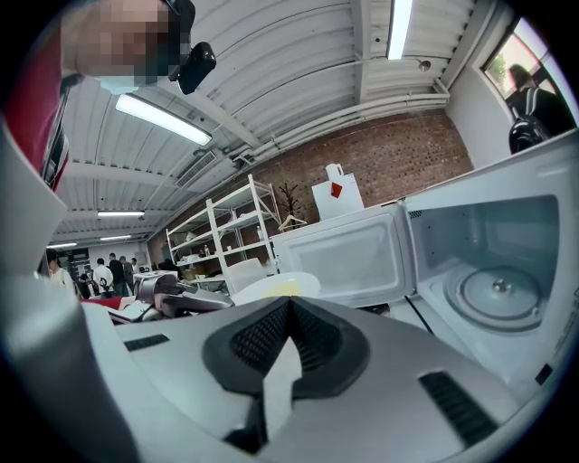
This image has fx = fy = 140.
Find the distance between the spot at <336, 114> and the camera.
1.48 m
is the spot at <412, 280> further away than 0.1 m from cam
yes
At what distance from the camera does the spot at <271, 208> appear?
2.18 m
